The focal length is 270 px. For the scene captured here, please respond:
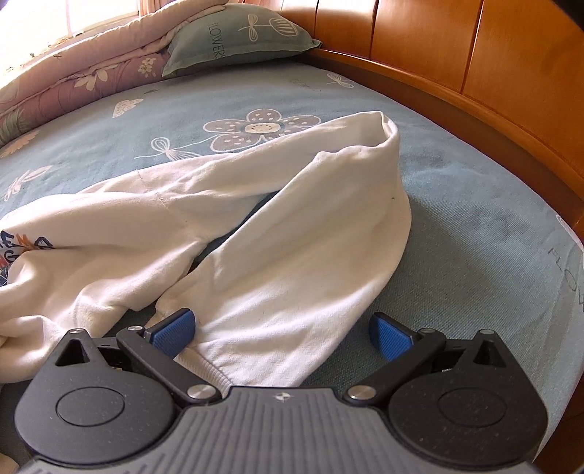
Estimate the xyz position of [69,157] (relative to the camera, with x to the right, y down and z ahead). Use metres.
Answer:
(-0.342, -0.151, 0.317)

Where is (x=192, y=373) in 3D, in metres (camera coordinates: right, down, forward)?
(-0.024, 0.032, 0.064)

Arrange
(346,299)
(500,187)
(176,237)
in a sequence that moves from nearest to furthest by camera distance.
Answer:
(346,299) → (176,237) → (500,187)

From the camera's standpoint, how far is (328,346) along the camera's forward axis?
0.12 meters

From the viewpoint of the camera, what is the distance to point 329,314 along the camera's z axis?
12.7 centimetres

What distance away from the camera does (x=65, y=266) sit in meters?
0.17

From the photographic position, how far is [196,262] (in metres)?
0.18

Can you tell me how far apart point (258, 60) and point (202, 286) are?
0.76 metres

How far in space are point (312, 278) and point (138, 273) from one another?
112mm

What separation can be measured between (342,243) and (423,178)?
0.17 meters

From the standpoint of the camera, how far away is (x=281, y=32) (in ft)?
1.93

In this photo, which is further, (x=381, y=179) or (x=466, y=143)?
(x=466, y=143)

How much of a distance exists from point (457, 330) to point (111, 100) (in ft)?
2.67

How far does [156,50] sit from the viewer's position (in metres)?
0.61

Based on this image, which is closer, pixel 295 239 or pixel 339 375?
pixel 339 375

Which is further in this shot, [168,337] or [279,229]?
[279,229]

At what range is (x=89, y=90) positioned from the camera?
55.6 cm

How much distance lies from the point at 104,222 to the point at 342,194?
0.550ft

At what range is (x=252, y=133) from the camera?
0.33 meters

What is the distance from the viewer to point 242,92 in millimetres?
462

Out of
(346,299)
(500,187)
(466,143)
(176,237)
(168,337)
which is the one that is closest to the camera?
(168,337)

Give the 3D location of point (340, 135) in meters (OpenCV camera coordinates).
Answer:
(0.040, -0.083, 0.179)

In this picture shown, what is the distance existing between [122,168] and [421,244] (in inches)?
12.85
